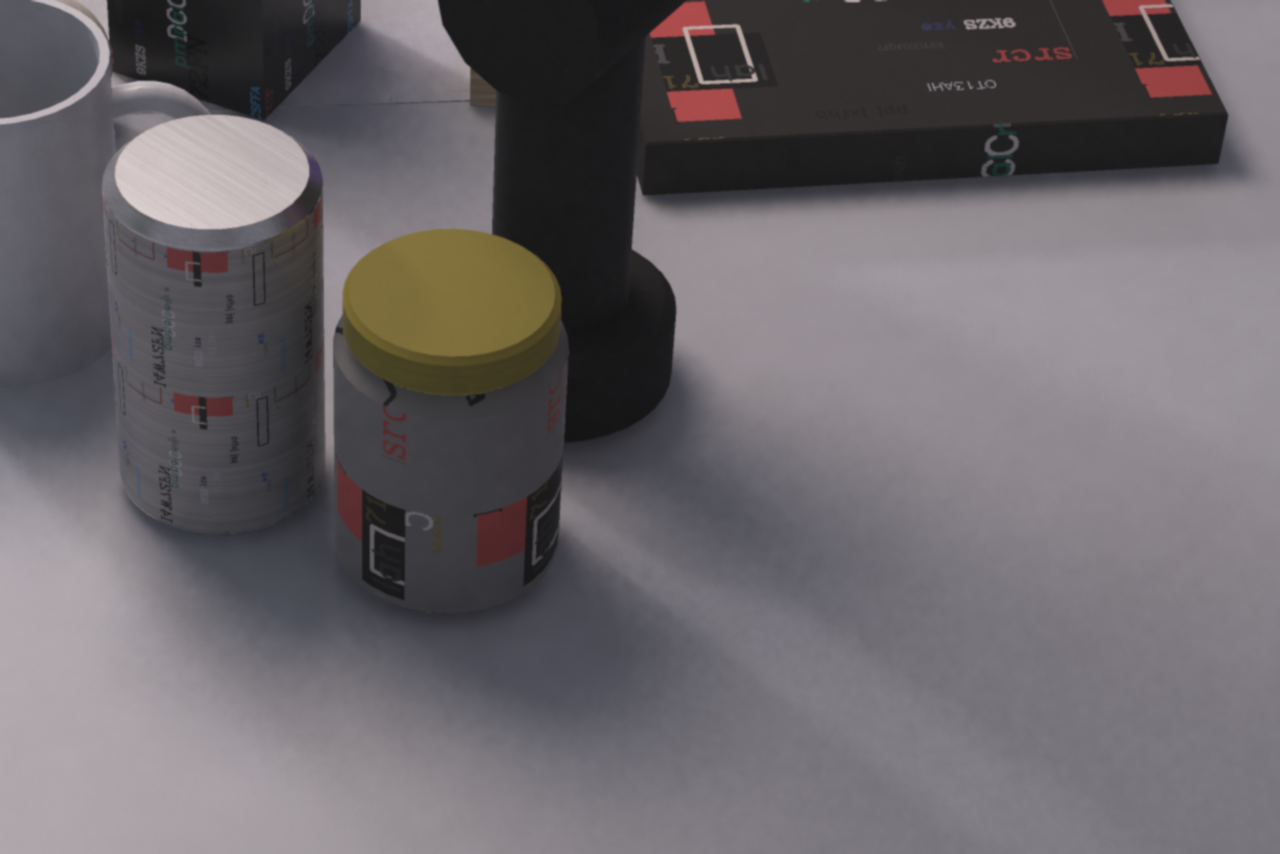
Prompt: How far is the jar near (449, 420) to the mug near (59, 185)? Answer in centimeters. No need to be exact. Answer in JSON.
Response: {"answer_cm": 17}

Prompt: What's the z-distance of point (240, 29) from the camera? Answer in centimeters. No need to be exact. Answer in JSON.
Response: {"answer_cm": 121}

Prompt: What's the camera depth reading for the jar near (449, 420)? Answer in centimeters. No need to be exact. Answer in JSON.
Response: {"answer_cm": 98}

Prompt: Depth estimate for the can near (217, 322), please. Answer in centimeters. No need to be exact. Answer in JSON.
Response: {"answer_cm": 100}

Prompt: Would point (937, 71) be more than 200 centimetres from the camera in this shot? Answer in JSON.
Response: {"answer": false}

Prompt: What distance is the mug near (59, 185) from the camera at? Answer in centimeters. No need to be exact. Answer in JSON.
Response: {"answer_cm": 106}

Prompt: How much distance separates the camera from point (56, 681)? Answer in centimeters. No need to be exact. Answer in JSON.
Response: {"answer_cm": 100}

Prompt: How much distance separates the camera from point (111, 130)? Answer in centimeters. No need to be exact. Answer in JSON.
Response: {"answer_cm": 108}

